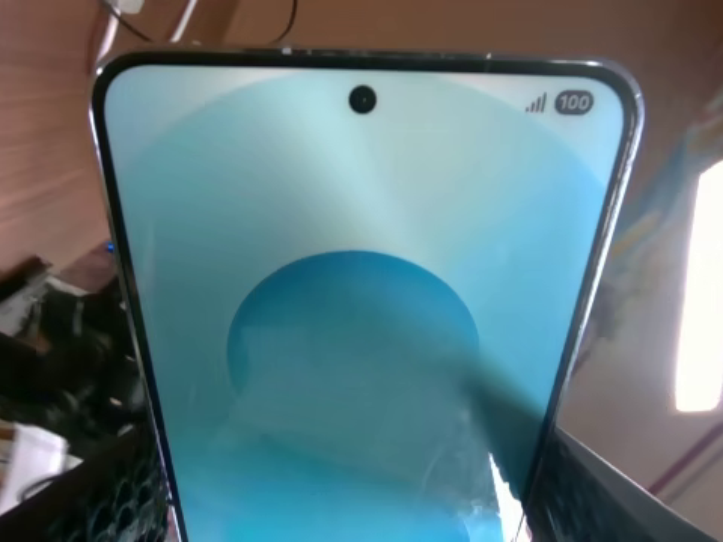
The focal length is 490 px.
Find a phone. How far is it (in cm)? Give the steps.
Position in the image: (365, 197)
Edges: (127, 295), (591, 295)
Span in pixels = 591 − 127 = 464 px
Real span ≈ 6.9 cm
Depth = focal length × real span / span in pixels = 490 × 6.9 / 464 = 7.3 cm
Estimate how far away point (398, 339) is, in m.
0.08
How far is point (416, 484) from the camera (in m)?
0.09
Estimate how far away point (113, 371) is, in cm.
45.2
